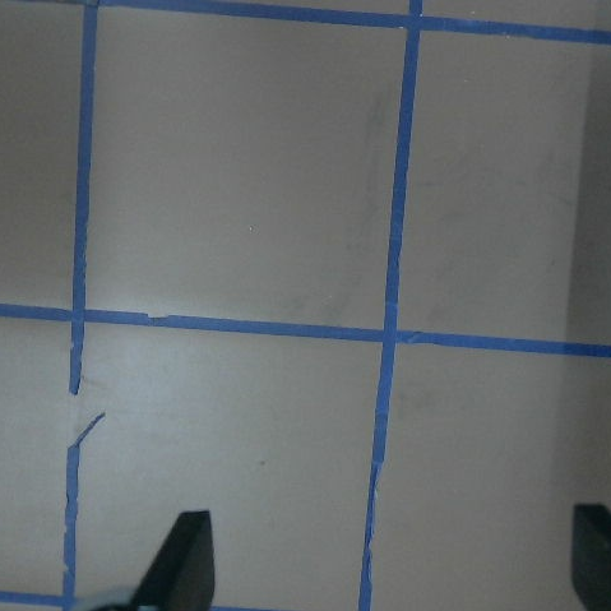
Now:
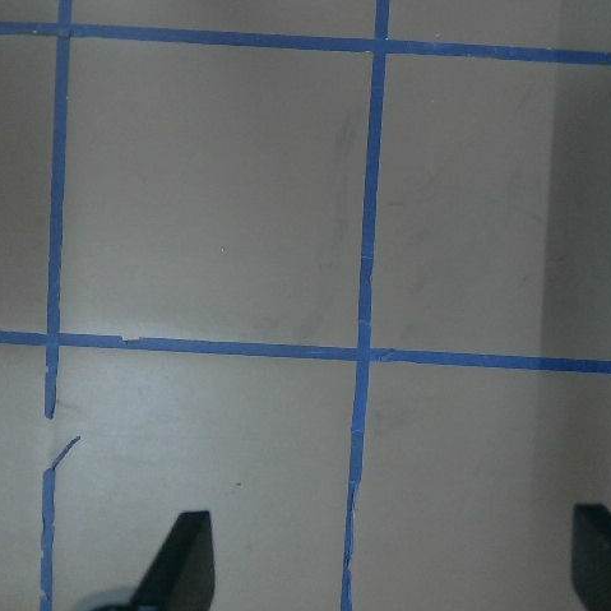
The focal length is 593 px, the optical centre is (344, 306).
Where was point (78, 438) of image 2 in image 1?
[102, 414]
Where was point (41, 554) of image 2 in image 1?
[64, 528]
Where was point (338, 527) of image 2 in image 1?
[360, 506]
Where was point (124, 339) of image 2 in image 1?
[150, 317]
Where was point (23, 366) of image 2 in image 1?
[48, 342]
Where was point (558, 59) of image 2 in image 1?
[593, 41]
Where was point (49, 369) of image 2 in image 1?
[74, 345]
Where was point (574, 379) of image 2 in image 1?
[598, 364]
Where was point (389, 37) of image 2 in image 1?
[423, 13]
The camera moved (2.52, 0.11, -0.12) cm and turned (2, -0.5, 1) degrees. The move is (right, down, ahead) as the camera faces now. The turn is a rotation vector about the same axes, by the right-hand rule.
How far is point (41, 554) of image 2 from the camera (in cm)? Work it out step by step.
In image 1: (64, 528)
Lens distortion: small
With the camera's turn undone = (64, 528) rotated by (-2, 0.5, -1) degrees = (71, 556)
Parallax in x = 71 - 41 = 30 px
Pixels from centre = 71 - 344 = -273 px
Depth = (focal length × move right - pixels from centre × move ahead) / parallax = (593 × 2.52 - (-273) × (-0.12)) / 30 = (1494.36 - 32.76) / 30 = 1461.6 / 30 = 48.7 cm
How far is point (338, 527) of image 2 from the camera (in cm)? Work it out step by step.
In image 1: (360, 506)
Lens distortion: small
With the camera's turn undone = (360, 506) rotated by (-2, 0.5, -1) degrees = (369, 529)
Parallax in x = 369 - 338 = 31 px
Pixels from centre = 369 - 344 = 25 px
Depth = (focal length × move right - pixels from centre × move ahead) / parallax = (593 × 2.52 - 25 × (-0.12)) / 31 = (1494.36 - (-3)) / 31 = 1497.36 / 31 = 48.3 cm
